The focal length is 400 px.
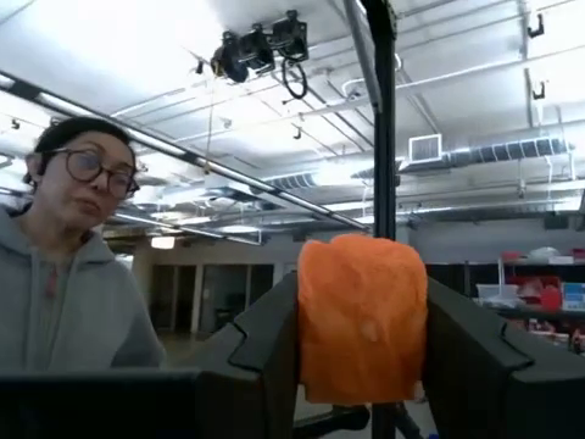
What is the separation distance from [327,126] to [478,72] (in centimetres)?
160.3

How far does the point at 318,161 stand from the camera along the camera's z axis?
493.2 cm

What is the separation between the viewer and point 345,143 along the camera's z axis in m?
4.555

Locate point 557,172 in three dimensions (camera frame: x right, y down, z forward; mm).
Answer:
(3139, -557, 4462)

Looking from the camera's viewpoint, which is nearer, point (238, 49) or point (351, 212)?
point (238, 49)

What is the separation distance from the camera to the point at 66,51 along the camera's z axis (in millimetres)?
3207

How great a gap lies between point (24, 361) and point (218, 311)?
4510mm

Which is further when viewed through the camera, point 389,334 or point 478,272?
point 478,272

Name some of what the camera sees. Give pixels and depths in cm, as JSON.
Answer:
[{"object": "grey hoodie", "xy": [33, 306], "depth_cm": 59.0}]

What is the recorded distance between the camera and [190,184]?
531.5cm

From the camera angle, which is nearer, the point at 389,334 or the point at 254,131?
the point at 389,334

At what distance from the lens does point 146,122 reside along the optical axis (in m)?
4.232

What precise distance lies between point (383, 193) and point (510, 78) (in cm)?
318.3

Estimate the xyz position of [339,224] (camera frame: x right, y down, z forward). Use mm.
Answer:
(676, 79, 5614)

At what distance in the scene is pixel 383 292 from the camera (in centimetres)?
8.1

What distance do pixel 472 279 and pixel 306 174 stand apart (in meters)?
2.453

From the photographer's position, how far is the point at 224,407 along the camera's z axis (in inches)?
1.76

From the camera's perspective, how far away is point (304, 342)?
0.269 feet
